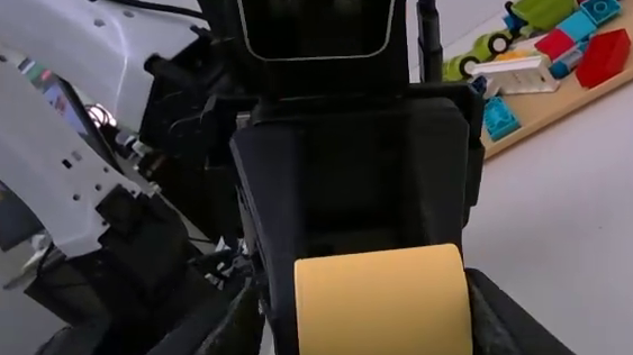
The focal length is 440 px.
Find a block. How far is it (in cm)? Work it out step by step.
Location: (606, 54)
Opposite edges: (586, 49), (623, 68)
Size in pixels = √((623 - 586)² + (68 - 49)²) = 42 px
Physical size ≈ 3.9 cm
Depth = focal length · physical size / size in pixels = 440 · 3.9 / 42 = 40.9 cm
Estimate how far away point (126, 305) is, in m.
0.38
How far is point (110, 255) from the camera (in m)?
0.35
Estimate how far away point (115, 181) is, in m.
0.37
